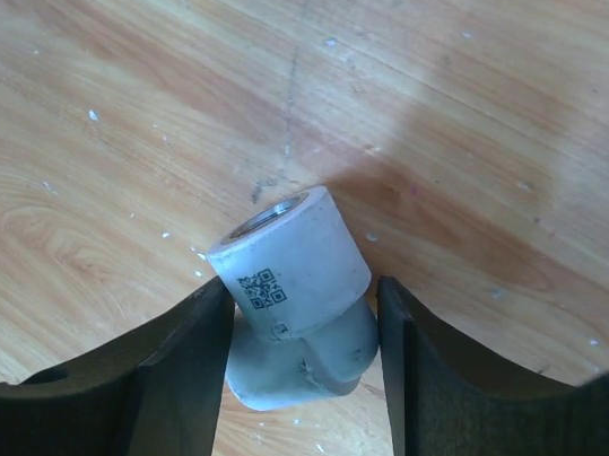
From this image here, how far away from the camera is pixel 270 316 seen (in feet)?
0.410

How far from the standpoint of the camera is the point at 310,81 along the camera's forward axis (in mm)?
136

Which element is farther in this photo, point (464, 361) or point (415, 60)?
point (415, 60)

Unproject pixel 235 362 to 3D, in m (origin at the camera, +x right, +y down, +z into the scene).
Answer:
(-0.019, 0.038, 0.138)

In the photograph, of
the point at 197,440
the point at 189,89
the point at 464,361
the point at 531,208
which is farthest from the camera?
the point at 189,89

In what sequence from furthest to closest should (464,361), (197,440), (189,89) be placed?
(189,89), (197,440), (464,361)

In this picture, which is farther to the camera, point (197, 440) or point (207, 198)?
point (207, 198)

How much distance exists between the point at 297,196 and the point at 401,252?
3.5 cm

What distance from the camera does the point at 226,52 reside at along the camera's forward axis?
0.142 meters

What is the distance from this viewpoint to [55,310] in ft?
0.706

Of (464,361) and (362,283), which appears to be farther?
(362,283)

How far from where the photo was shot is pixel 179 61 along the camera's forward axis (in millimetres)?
148

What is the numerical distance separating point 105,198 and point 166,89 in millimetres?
51

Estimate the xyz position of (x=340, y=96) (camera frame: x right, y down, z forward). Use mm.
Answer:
(10, -36, 134)

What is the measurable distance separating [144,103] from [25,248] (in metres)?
0.095

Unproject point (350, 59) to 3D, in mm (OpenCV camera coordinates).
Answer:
(12, -45, 129)

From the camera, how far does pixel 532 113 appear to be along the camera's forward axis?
117 millimetres

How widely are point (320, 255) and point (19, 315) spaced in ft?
0.564

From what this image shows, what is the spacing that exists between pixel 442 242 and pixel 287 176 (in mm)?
50

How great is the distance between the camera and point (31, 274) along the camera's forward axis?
0.213m

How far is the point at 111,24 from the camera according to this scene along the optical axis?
0.153m

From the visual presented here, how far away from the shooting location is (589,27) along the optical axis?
10.7cm
